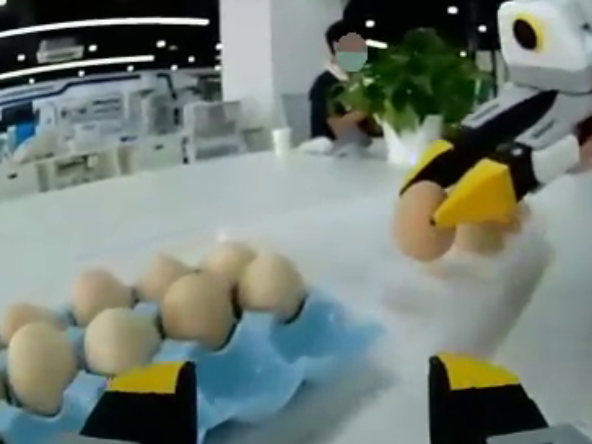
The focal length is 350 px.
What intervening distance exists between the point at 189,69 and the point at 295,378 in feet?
21.231

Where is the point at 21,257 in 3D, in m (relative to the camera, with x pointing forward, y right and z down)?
(0.357, -0.370, 0.055)

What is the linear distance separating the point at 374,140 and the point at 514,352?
94.9 centimetres

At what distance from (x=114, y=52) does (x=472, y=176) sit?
650.2 cm

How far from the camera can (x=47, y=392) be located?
4.43 inches

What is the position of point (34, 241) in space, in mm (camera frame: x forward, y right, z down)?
(414, -396, 37)

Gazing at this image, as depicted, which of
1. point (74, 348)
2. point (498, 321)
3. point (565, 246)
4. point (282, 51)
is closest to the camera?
point (74, 348)

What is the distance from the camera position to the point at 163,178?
2.770ft

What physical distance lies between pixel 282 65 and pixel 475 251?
3445mm

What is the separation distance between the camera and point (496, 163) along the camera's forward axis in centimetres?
16.4

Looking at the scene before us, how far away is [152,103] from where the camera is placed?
10.354 feet

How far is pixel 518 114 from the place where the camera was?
19.9 cm

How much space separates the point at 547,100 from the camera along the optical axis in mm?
184

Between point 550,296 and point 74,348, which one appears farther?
point 550,296

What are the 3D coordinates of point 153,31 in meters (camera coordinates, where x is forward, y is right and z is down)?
(4.935, -2.488, -3.231)

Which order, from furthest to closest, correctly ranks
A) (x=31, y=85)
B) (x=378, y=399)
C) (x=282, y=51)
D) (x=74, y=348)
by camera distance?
(x=31, y=85) → (x=282, y=51) → (x=378, y=399) → (x=74, y=348)

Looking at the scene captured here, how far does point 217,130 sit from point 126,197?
8.342 ft

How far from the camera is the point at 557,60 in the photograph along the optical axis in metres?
0.152

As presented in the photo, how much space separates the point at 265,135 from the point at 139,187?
9.013 ft

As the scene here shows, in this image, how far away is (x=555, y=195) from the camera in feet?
1.574

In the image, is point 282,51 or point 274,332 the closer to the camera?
point 274,332

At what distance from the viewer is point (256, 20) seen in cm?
322.7

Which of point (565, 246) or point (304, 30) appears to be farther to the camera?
point (304, 30)
